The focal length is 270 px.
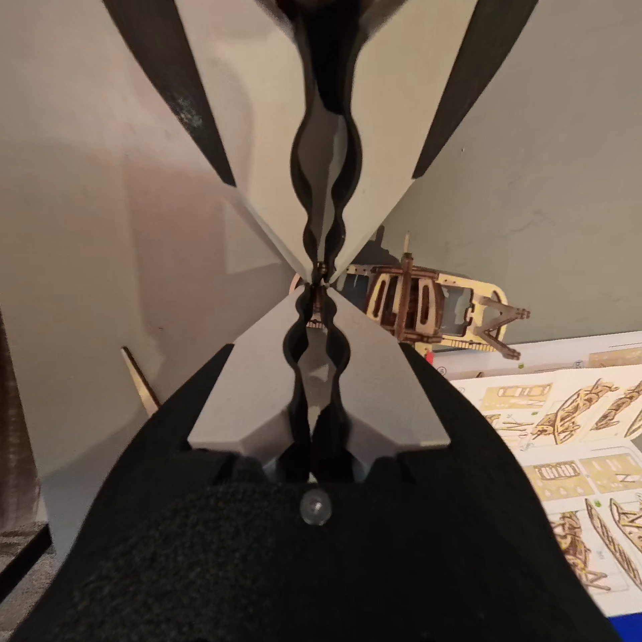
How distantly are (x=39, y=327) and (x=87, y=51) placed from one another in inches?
5.95

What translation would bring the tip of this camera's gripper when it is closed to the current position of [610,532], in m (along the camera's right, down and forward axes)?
(0.192, 0.155, 0.026)

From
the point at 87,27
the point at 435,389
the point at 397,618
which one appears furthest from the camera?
the point at 87,27

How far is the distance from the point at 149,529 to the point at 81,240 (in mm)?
173

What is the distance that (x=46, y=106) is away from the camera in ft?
0.46

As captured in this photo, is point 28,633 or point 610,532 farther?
point 610,532

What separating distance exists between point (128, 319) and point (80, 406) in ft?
0.23

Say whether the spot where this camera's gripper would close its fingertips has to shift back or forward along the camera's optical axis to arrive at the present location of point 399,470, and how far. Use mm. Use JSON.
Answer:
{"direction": "back", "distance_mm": 93}

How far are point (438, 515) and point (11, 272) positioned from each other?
235 millimetres

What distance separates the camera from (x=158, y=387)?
0.18 meters

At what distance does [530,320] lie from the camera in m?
0.18

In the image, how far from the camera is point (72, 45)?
13.4cm

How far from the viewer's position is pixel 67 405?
0.17 meters

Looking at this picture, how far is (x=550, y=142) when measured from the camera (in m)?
0.16

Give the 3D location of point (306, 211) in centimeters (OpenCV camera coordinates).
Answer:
(-0.5, -3.9, 9.6)

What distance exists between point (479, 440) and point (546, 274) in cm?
16.9

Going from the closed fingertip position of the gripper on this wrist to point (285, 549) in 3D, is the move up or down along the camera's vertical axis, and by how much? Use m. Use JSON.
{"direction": "down", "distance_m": 0.053}

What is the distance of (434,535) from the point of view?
4.6cm

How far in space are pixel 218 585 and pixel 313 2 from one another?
133mm

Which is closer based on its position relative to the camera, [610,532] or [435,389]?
[435,389]

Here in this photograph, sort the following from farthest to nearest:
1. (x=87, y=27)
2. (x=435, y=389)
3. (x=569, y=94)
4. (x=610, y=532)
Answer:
(x=610, y=532) > (x=569, y=94) > (x=87, y=27) > (x=435, y=389)

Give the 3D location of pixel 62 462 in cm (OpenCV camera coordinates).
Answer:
(-17.7, 9.7, 18.4)

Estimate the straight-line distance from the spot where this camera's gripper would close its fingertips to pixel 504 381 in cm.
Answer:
12.1

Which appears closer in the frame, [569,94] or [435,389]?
[435,389]

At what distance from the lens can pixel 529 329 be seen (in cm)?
18.6

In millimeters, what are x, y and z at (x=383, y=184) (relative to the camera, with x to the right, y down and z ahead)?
(21, -46, 90)

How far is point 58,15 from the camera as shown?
13.1cm
